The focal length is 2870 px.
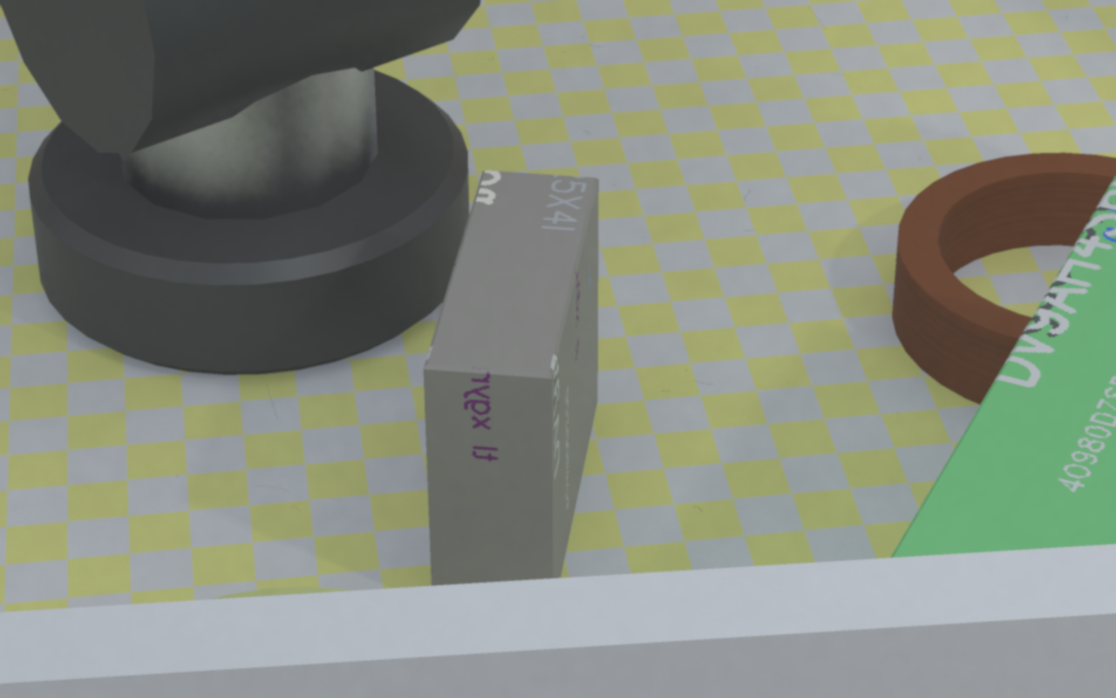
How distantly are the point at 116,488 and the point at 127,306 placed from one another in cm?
5.5

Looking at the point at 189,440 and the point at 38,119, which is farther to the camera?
the point at 38,119

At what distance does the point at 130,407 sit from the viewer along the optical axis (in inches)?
29.35

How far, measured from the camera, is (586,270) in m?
0.69

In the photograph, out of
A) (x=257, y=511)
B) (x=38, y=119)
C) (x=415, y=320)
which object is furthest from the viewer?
(x=38, y=119)

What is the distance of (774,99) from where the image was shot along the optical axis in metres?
0.88

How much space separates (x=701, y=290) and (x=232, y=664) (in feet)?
1.55

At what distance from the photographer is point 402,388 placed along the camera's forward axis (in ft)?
2.47

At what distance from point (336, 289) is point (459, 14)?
7.9 centimetres

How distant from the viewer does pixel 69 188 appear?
30.24 inches

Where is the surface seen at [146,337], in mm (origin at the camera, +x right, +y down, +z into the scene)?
(-108, -3, 752)

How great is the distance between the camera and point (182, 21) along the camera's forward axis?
2.275ft

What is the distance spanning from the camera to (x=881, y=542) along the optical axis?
69.8cm

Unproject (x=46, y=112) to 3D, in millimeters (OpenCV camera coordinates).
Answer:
(-155, -72, 872)

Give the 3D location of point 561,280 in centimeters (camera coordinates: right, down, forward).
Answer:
(0.1, -1.6, 66.9)

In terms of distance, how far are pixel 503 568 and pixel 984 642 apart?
0.34m

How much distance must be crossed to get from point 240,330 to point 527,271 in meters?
0.11

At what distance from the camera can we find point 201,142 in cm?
74.2

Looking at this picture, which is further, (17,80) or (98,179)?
(17,80)

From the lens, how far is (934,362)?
0.75 metres

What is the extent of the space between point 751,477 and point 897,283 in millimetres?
80

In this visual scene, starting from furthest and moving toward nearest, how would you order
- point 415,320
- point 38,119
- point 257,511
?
point 38,119 > point 415,320 > point 257,511

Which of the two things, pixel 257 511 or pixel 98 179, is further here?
pixel 98 179
